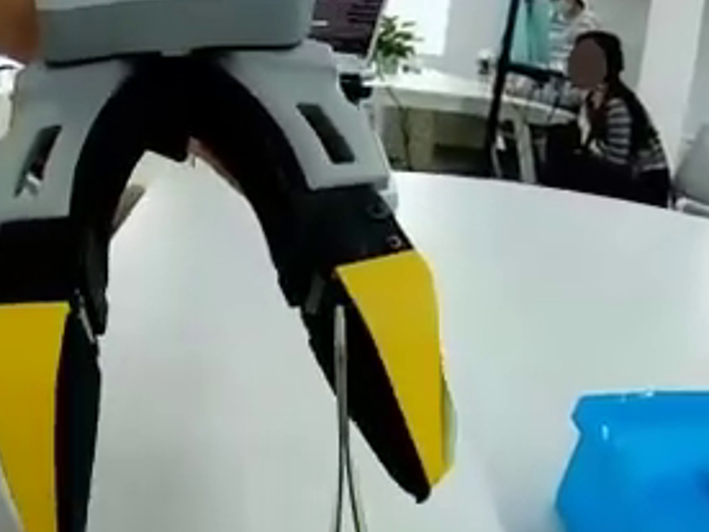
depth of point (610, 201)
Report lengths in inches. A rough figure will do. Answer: That's 29in.
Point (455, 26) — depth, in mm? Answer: The depth is 4010mm.
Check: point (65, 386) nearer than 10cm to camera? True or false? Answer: true
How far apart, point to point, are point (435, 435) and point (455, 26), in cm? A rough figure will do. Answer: That's roughly 445cm.
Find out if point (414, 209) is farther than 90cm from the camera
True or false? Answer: false
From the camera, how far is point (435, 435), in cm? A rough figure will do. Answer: Somewhere near 10cm.
